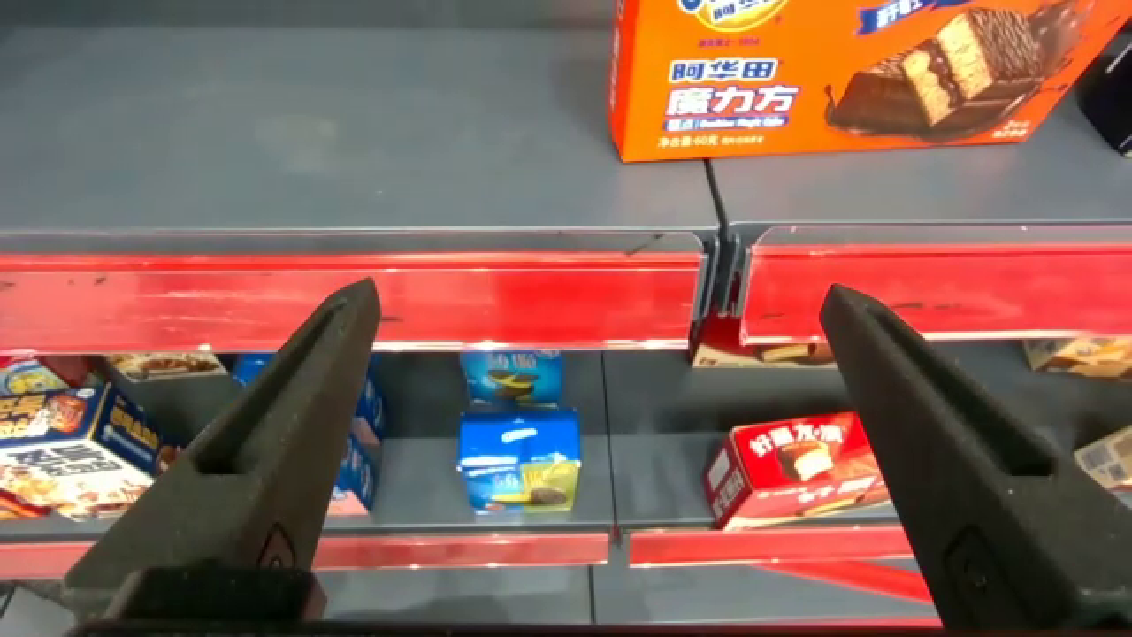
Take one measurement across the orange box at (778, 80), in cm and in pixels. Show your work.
True size ≈ 18.3 cm
Endpoints: (611, 80), (1074, 80)
Apparent size = 1074 - 611 = 463 px
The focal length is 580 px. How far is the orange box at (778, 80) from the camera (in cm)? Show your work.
Distance = focal length * true size / apparent size = 580 * 18.3 / 463 = 22.9 cm
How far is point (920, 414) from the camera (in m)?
0.090
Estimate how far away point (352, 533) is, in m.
0.559
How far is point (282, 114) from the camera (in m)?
0.255
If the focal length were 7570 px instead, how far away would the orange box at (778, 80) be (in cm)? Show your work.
Distance = focal length * true size / apparent size = 7570 * 18.3 / 463 = 299.2 cm
